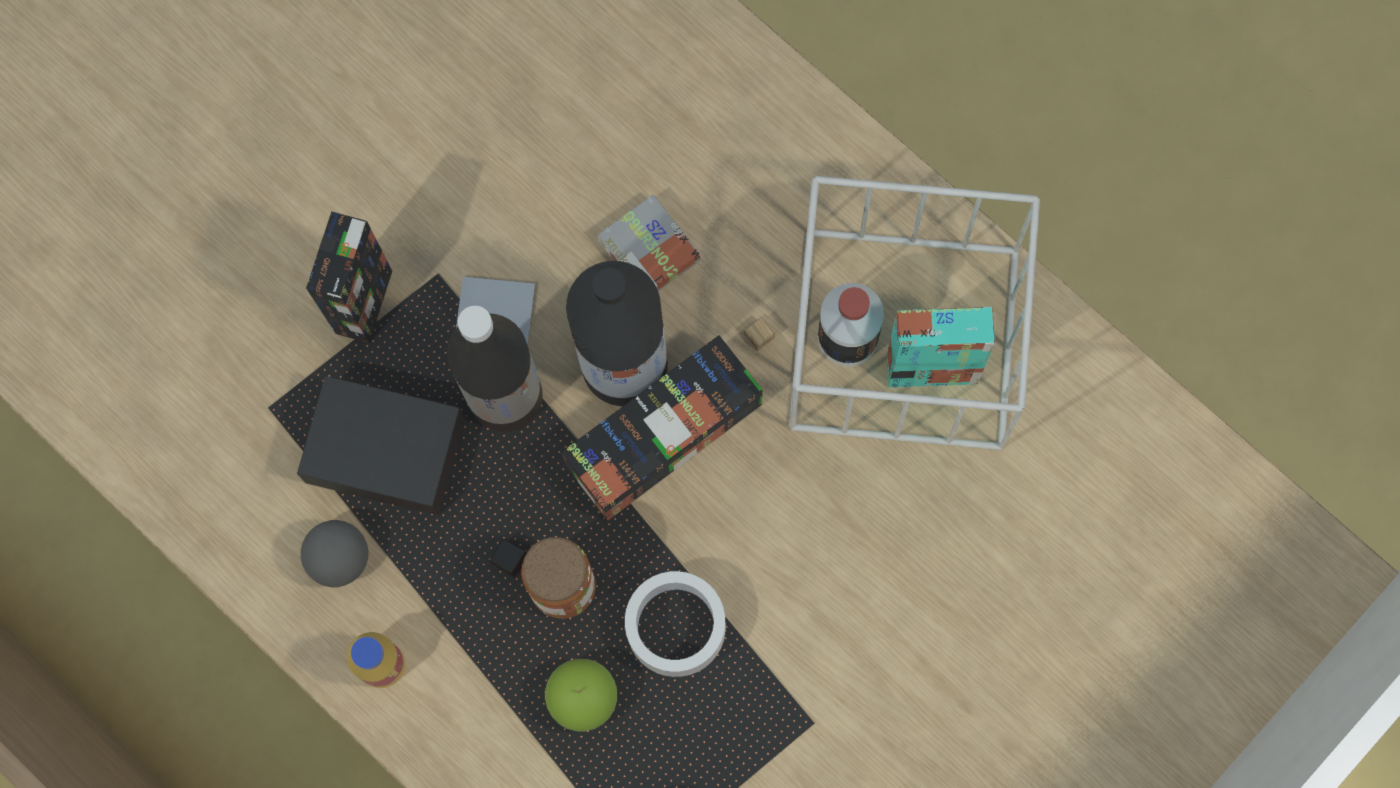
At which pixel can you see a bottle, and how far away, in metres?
(850, 324), 2.390 metres

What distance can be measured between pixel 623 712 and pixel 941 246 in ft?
1.886

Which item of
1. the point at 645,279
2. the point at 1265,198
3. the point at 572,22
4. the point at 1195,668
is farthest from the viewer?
the point at 1265,198

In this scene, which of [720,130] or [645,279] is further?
[720,130]

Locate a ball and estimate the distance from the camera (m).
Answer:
(334,553), 2.401 m

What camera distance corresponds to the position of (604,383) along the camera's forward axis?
7.897 ft

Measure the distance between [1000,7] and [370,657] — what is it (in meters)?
1.365

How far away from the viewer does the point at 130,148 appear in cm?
256.5

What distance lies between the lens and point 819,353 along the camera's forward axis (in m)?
2.506

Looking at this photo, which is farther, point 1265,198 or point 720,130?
point 1265,198

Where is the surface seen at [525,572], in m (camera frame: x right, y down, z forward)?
(-0.166, 0.170, 2.335)

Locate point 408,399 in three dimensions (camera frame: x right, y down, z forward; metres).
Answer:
(-0.290, 0.005, 2.445)

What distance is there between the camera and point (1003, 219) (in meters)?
3.165

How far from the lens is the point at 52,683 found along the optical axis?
297.6cm

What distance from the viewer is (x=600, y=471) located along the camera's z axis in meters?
2.408

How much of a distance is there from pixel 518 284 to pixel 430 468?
8.74 inches

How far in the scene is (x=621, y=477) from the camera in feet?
7.895

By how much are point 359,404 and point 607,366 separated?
0.915ft

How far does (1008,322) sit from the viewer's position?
2502mm
